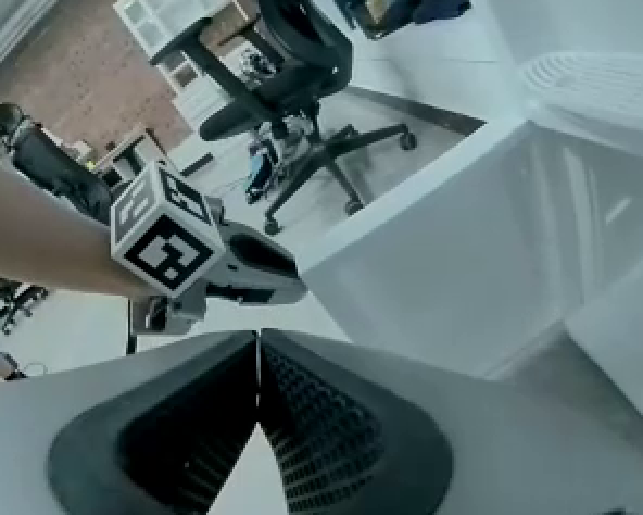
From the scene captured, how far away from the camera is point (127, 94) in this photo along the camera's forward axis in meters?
2.81

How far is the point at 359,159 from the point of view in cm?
136.6

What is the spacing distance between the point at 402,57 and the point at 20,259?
1302 mm

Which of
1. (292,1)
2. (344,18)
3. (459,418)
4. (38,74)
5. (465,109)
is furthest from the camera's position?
(38,74)

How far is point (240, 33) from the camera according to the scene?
1.16m

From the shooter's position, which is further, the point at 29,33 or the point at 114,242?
the point at 29,33

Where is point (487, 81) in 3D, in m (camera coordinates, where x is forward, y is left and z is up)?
(0.749, -0.451, 0.428)

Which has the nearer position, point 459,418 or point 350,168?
point 459,418

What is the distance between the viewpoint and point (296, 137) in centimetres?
148.6

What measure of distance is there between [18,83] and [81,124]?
98.5 centimetres

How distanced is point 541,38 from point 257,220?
1.39 meters

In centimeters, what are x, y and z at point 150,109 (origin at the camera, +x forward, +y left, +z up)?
(295.9, 181.9, 153.6)

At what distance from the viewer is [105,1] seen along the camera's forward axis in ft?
7.23

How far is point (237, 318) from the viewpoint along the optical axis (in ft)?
3.68

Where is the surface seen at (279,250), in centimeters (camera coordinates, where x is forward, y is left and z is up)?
(36.6, 4.6, 0.6)

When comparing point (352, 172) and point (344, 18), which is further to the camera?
point (344, 18)

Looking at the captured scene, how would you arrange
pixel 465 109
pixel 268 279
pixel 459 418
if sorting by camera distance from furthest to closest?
pixel 465 109 > pixel 268 279 > pixel 459 418

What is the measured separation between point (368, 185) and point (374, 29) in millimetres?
708

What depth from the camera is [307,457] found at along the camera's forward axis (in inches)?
3.70

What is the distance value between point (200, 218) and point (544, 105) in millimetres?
308

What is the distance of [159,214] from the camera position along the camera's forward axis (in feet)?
0.70

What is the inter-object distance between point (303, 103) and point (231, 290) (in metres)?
0.86

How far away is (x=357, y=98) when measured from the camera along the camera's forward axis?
191.6 centimetres
